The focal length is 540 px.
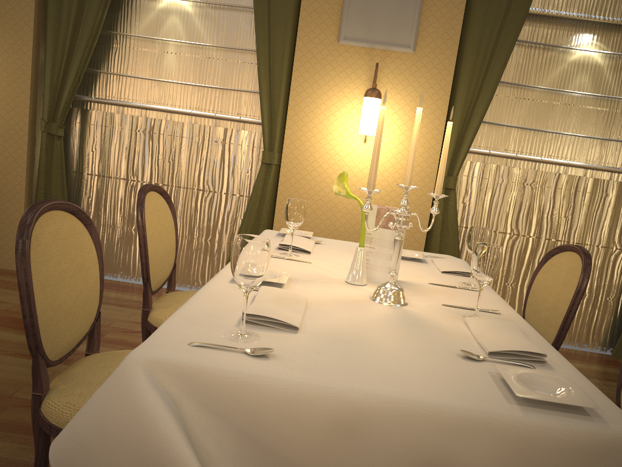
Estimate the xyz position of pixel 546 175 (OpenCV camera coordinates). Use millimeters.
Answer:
(1689, -416, 3865)

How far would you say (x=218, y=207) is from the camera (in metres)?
4.05

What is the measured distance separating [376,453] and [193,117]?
11.2 feet

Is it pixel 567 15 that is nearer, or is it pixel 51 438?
pixel 51 438

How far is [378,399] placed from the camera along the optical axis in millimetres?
1020

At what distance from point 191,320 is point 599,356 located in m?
3.59

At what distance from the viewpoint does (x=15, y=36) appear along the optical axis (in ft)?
12.4

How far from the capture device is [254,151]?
156 inches

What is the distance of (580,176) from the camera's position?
388 centimetres

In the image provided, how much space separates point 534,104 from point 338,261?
95.8 inches

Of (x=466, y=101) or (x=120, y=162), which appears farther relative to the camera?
(x=120, y=162)

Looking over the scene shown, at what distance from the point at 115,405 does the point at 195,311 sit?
368mm

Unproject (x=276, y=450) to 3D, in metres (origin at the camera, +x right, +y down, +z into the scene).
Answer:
(-0.07, 0.42, 1.04)

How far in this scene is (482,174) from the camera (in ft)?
12.7

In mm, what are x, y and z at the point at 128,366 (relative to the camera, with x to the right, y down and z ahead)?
(-348, 254, 1026)

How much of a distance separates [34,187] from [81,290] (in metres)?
2.87

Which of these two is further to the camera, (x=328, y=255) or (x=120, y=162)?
(x=120, y=162)

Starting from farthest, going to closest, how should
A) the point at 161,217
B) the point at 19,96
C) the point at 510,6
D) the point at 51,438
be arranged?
the point at 19,96
the point at 510,6
the point at 161,217
the point at 51,438

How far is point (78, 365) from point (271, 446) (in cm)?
80

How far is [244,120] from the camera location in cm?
392

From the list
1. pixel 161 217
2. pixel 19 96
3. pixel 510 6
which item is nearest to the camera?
pixel 161 217

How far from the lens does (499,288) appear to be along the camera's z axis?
13.1 ft

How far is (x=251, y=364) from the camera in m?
1.07
